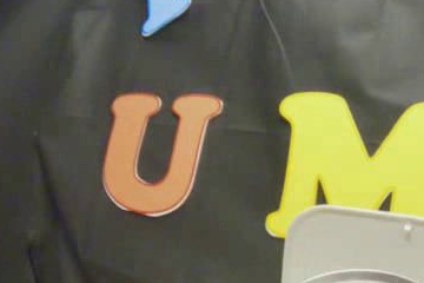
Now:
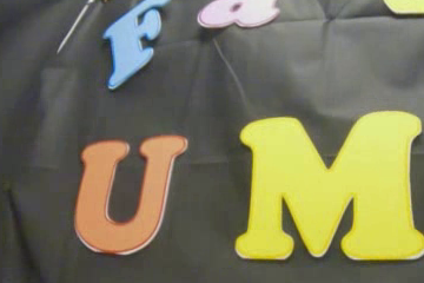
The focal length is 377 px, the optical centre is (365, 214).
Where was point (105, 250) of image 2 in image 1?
[133, 209]
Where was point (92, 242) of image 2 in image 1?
[120, 199]
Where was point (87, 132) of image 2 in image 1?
[118, 81]
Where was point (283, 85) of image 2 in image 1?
[330, 55]
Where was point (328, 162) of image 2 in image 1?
[370, 149]
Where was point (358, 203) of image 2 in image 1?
[396, 199]
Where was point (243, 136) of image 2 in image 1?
[282, 108]
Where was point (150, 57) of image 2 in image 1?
[187, 5]
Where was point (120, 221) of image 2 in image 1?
[149, 180]
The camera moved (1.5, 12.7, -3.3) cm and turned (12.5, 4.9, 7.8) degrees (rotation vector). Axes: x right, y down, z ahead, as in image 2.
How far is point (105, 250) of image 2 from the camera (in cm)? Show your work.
Match in image 1: (133, 209)
Lens distortion: too large to triangulate
Depth ~ 68.2 cm
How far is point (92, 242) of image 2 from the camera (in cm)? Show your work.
Match in image 1: (120, 199)
Lens distortion: too large to triangulate
Depth ~ 68.8 cm
